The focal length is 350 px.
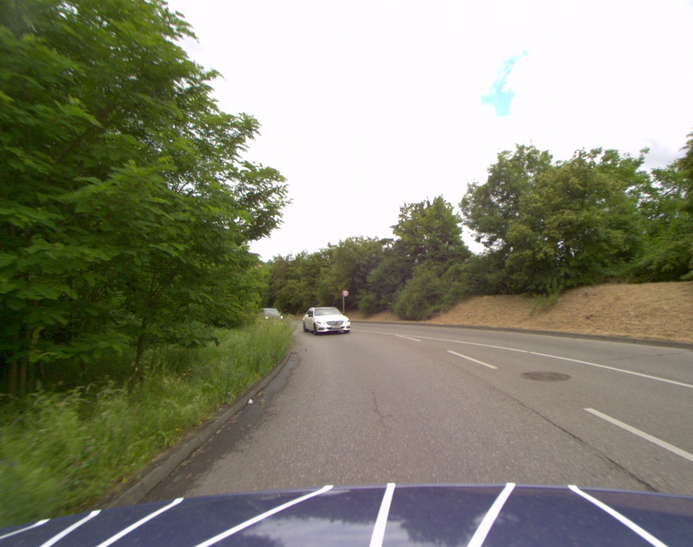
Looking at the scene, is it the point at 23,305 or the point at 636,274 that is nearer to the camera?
the point at 23,305

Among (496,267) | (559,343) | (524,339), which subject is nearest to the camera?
(559,343)

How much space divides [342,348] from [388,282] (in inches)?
642

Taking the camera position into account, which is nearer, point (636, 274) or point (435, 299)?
point (636, 274)

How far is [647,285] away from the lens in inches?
513

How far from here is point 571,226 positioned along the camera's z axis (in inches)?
604

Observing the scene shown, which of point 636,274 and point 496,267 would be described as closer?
point 636,274

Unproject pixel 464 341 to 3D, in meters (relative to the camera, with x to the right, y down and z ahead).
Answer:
(4.46, 2.53, 12.52)

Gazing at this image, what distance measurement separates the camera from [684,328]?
31.1 ft

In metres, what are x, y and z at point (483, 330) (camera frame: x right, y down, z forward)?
(6.53, 2.68, 15.82)

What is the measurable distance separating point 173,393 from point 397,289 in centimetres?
2510

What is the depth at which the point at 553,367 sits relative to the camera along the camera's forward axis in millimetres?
7123

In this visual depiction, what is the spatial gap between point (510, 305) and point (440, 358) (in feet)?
36.8

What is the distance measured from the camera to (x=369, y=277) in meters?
34.5

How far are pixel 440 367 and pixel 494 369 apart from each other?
1.27m

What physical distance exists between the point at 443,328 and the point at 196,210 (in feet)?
51.4

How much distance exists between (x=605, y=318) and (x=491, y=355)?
6.78m

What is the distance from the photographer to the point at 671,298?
1104cm

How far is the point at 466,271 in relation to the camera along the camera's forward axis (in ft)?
80.3

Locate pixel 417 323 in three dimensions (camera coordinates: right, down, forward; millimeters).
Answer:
(4598, 3126, 21564)

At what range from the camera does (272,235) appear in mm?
7771

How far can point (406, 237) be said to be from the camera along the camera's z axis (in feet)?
93.1

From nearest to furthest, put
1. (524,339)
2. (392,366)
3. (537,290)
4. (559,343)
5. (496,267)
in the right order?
1. (392,366)
2. (559,343)
3. (524,339)
4. (537,290)
5. (496,267)
